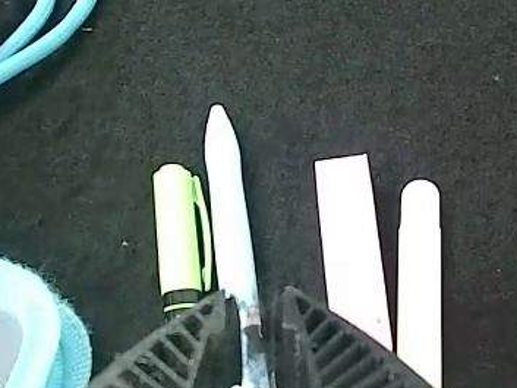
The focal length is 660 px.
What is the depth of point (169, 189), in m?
0.202
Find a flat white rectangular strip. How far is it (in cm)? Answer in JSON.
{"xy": [350, 249], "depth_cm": 19.8}
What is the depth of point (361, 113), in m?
0.218
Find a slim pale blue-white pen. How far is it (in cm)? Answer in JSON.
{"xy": [232, 220], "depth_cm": 20.0}
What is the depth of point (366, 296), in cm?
19.4
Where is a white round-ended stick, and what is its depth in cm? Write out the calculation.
Location: (419, 278)
Opposite edges: (397, 285), (440, 284)
Apparent span = √((440 − 397)² + (285 − 284)²) = 43 px
True span ≈ 1.3 cm
Depth = focal length × true span ÷ apparent span = 660 × 1.3 ÷ 43 = 20.0 cm
